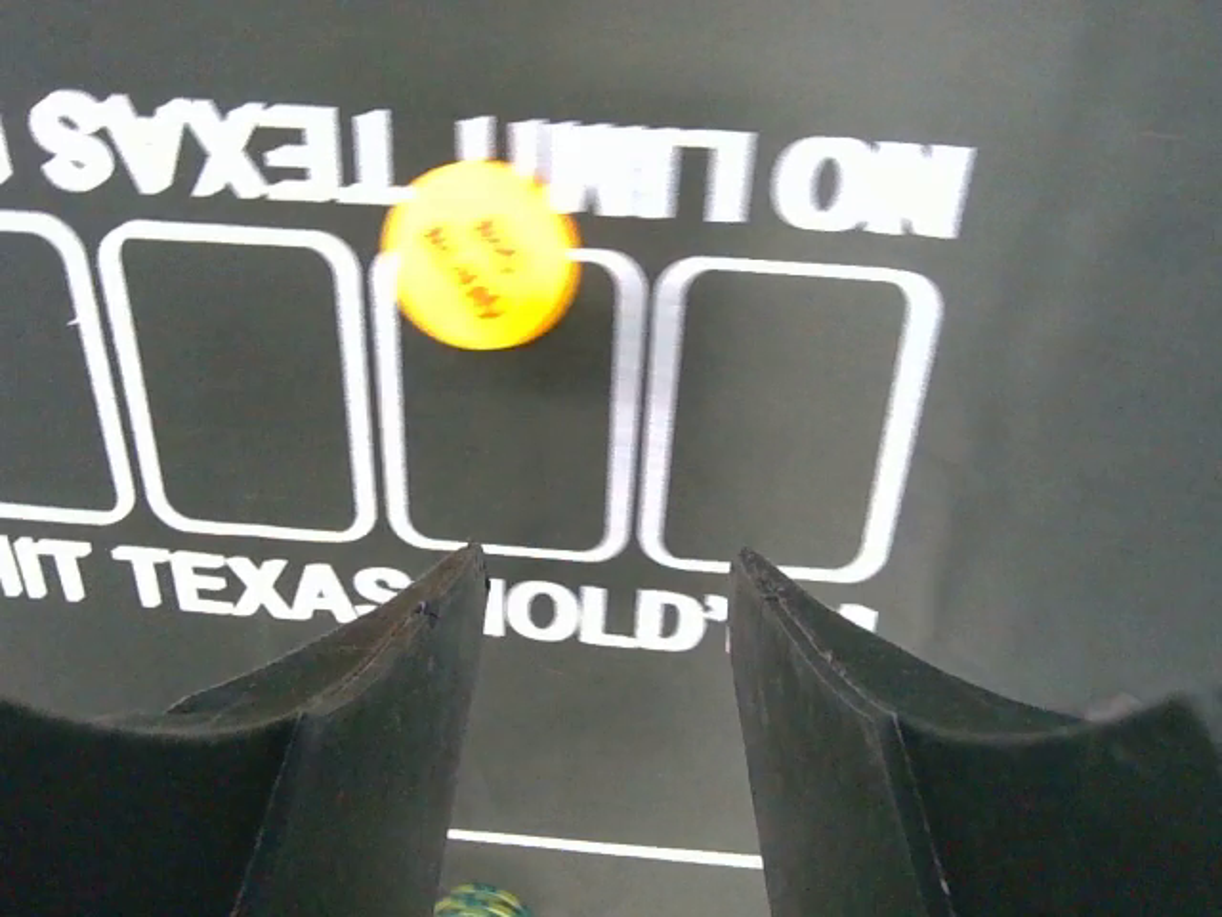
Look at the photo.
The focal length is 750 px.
1. To grasp the yellow disc, what opening width is needed? No need to be exact.
51 mm.
2. What's the depth to the yellow disc? No need to be exact.
203 mm.
